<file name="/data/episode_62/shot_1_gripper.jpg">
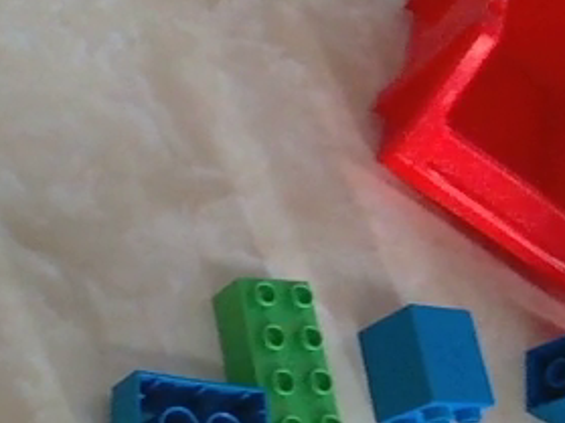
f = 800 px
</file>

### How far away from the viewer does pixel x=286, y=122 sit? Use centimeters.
The camera is 36.7 cm from pixel x=286, y=122.

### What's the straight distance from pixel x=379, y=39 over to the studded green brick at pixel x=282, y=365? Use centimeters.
The distance is about 22.3 cm.

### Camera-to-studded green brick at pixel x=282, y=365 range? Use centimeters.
Roughly 27.6 cm.

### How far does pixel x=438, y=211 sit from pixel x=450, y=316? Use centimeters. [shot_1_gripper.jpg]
About 9.0 cm apart.

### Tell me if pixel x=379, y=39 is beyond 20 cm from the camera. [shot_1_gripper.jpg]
Yes

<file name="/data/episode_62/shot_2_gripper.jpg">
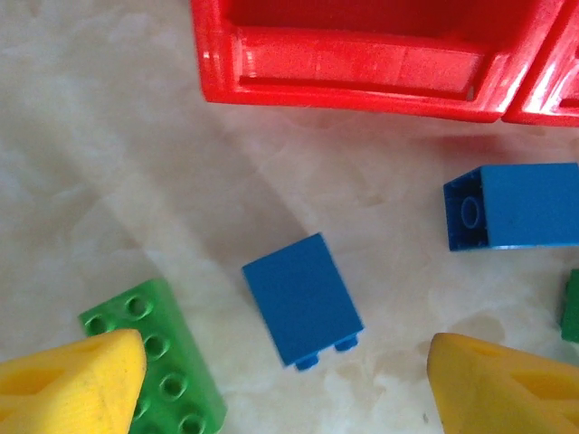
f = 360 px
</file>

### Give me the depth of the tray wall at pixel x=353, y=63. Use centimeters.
13.2 cm from the camera.

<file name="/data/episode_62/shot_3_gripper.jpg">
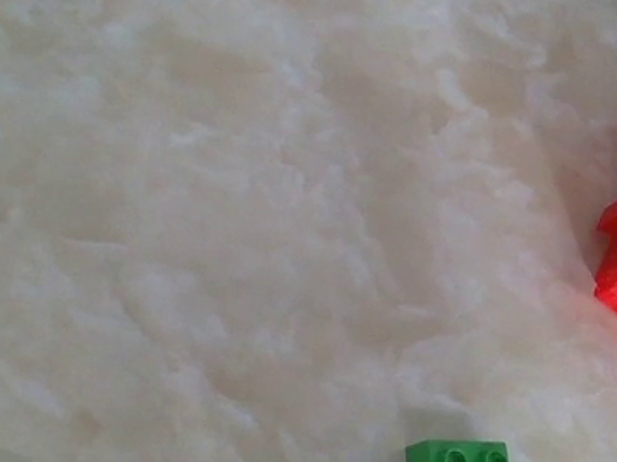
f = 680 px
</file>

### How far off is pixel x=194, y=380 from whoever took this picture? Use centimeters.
Roughly 24.1 cm from the viewpoint.

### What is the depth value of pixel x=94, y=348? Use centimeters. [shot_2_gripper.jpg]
It's 8.0 cm away.

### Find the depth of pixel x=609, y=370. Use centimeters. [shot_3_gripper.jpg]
It's roughly 29.9 cm from the lens.

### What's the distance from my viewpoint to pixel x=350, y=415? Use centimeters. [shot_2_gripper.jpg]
Close to 15.1 cm.

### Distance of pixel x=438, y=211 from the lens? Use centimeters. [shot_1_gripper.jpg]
It's 39.7 cm away.

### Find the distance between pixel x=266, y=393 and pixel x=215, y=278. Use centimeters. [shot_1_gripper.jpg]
The distance is about 5.7 cm.

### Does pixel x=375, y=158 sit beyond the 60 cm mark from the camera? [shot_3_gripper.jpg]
No

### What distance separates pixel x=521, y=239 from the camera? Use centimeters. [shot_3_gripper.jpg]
Its depth is about 31.5 cm.

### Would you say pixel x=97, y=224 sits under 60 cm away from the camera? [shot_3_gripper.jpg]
Yes

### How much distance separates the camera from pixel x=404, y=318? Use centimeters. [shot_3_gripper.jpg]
Depth: 27.8 cm.

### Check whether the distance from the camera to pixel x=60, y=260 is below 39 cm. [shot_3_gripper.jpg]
Yes

